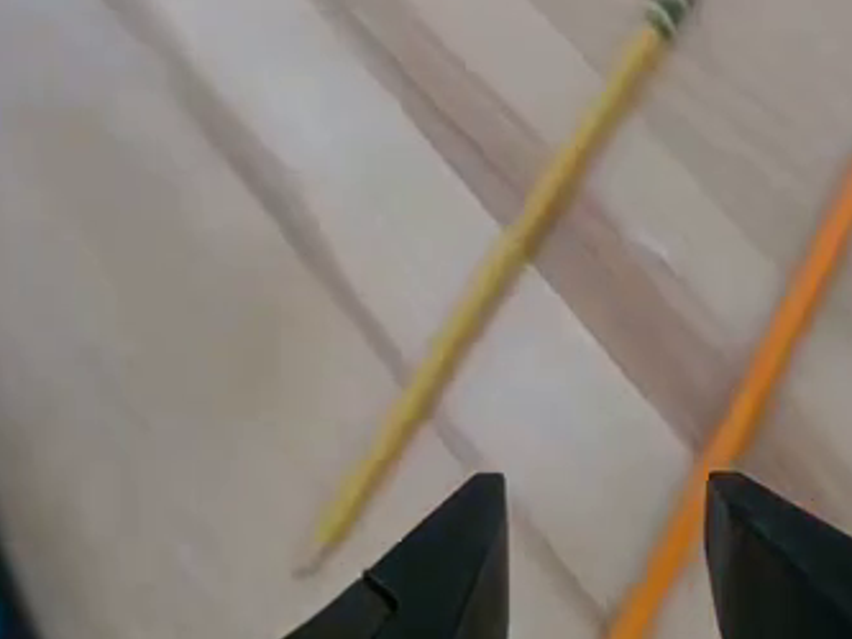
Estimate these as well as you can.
How far in the gripper's pointing direction does the orange pencil at column 743, row 412 lie beyond the fingertips? Give it in inches. Answer in JSON.
Answer:
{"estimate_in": 3}
Tell me which way, left or right, the TCP should go for the orange pencil at column 743, row 412. Answer in JSON.
Answer:
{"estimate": "right"}
